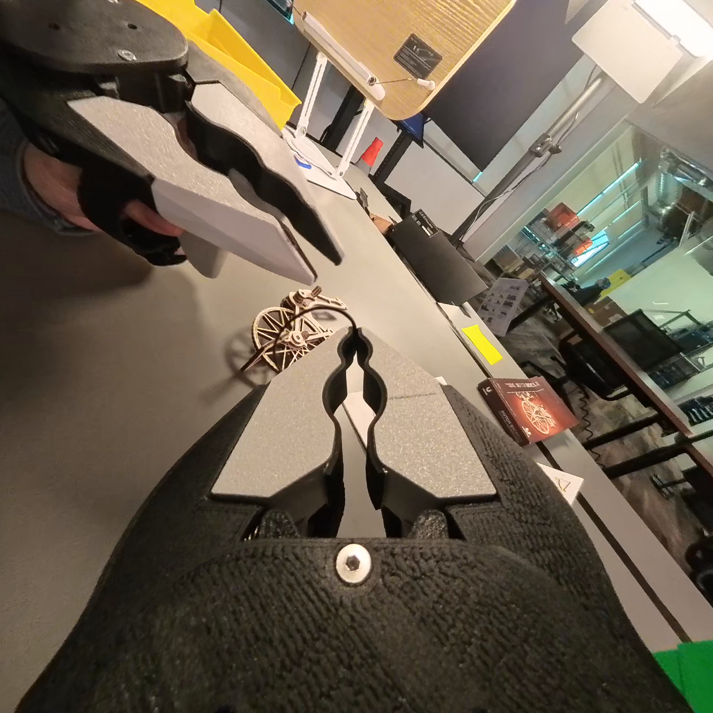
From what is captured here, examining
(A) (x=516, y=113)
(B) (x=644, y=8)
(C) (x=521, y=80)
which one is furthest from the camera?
(A) (x=516, y=113)

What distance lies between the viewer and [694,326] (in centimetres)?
438.4

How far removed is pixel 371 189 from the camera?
76.3 centimetres

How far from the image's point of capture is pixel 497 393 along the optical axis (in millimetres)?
388

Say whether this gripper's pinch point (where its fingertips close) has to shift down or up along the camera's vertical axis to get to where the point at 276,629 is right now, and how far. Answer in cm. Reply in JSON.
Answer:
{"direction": "down", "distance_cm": 5.3}

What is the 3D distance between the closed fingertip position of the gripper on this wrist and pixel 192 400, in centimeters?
10.3

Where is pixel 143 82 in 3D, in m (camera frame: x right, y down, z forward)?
(-0.091, -0.117, 0.128)

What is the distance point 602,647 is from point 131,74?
217 millimetres

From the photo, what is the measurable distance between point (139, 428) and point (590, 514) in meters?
0.488

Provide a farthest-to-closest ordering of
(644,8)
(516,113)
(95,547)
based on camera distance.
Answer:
(516,113) → (644,8) → (95,547)

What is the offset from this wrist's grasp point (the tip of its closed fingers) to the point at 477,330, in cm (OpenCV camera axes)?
(23.1, -3.6, 41.6)

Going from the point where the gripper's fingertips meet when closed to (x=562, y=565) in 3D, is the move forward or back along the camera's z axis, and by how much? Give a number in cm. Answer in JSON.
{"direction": "back", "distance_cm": 10.0}

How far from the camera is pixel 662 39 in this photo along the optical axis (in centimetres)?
50.6

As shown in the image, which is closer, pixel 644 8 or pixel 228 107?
pixel 228 107

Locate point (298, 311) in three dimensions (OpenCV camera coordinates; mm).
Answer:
(-48, -38, 248)

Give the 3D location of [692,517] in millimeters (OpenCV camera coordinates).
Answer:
(3706, 1770, 3297)

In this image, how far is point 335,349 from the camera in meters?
0.114

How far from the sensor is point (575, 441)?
1.674 feet

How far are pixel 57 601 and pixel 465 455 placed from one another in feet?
0.478

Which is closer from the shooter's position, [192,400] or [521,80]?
[192,400]

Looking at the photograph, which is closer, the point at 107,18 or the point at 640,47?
the point at 107,18

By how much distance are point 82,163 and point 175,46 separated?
0.078 meters

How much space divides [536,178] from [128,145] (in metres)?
5.803

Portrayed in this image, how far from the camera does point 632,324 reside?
8.276 feet

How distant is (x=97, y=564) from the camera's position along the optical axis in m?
0.113

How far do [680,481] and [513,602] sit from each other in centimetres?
480.9

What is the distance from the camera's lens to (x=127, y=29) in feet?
0.417
